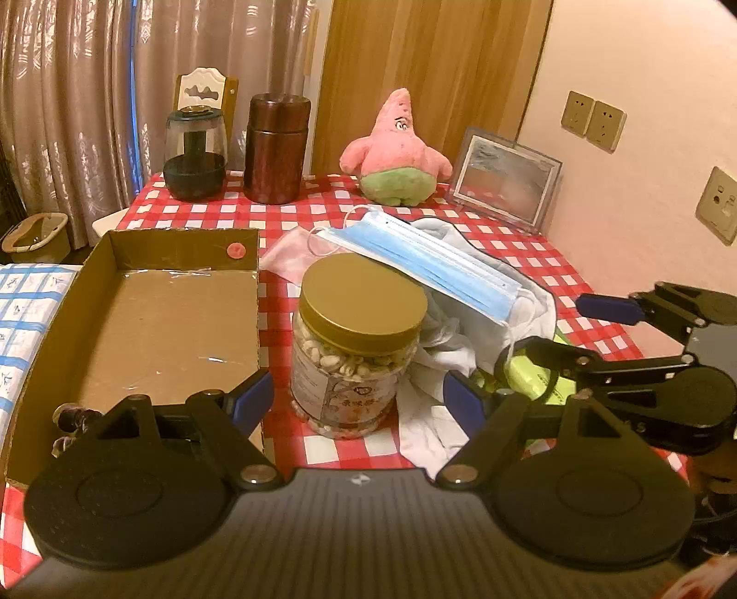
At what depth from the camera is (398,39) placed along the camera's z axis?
1.850ft

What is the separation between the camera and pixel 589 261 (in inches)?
22.26

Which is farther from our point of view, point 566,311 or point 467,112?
point 467,112

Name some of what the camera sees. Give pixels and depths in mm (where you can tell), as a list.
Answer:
- brown canister (276, 148): 544 mm
- red checked table (543, 258): 604 mm
- nut jar (357, 350): 222 mm
- green tissue box (536, 373)
- pink star plush (398, 152): 590 mm
- dark scrunchie (73, 417)

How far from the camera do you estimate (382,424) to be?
0.305 meters

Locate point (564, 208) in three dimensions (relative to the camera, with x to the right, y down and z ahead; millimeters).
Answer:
(439, -179, 625)

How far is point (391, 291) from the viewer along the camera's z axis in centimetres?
24.9

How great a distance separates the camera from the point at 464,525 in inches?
1.79

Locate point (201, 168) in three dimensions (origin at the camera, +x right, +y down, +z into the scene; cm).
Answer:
(-28.4, -22.1, 54.2)

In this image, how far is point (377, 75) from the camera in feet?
2.013

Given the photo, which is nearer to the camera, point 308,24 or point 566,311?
point 566,311

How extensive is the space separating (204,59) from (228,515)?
5.297 ft

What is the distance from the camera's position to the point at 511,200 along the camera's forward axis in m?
0.661

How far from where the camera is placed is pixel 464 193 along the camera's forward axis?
0.693m

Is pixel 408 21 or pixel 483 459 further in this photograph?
pixel 408 21

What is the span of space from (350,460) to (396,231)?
219mm

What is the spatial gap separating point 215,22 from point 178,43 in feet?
0.603

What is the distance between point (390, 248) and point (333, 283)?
9.0 centimetres
